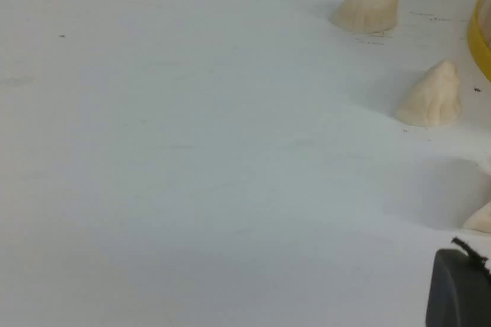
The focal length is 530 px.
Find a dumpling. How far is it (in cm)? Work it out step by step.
Location: (429, 108)
Edge pixels: (417, 84), (456, 117)
Size in the image = √((456 - 417)² + (117 - 84)²) = 51 px
Physical size ≈ 3.1 cm
Depth = focal length × physical size / size in the image = 530 × 3.1 / 51 = 32.2 cm
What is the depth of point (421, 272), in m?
0.24
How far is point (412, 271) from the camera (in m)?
0.24
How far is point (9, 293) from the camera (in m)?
0.21
